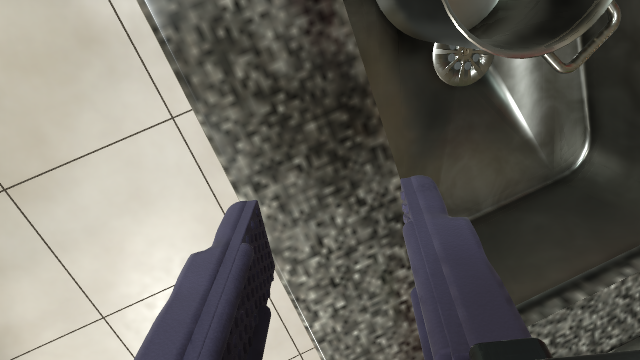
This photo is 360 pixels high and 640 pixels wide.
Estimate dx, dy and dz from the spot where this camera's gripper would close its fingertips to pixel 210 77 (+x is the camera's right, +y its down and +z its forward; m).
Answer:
(-0.079, -0.085, 0.150)

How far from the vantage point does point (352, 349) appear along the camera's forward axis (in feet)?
1.380

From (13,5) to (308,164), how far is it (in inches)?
40.57

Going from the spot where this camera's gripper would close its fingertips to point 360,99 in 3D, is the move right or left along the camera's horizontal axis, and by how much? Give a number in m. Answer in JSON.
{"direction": "right", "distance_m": 0.025}

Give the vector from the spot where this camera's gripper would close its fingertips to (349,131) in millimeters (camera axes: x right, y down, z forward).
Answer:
(18, -52, 188)

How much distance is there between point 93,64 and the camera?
3.581ft

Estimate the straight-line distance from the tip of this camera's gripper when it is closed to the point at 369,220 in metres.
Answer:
0.224

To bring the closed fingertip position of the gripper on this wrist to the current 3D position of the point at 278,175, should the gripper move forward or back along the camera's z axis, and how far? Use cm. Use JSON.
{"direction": "forward", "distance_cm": 18.7}

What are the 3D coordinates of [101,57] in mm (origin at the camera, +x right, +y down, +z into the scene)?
(-533, -299, 1090)

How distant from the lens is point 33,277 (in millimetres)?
1249

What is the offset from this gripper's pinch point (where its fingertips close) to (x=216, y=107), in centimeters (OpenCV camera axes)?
(-7.7, -6.6, 15.8)

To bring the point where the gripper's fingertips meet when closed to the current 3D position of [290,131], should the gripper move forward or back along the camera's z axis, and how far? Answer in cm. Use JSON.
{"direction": "forward", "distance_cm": 17.7}

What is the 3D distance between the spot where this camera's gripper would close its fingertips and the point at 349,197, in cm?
20.9

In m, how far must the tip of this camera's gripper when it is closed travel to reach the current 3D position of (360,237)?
0.229

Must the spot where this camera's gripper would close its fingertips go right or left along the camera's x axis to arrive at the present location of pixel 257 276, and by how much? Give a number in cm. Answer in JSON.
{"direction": "left", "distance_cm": 2.4}

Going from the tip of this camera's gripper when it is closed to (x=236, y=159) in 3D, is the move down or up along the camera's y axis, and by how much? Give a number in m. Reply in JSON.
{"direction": "up", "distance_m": 0.030}

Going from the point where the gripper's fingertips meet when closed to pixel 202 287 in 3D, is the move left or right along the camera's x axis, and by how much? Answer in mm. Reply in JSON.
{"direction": "left", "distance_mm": 33}

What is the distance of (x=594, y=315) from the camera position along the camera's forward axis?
0.483m

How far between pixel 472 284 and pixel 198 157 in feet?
3.949

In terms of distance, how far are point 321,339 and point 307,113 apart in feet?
0.690
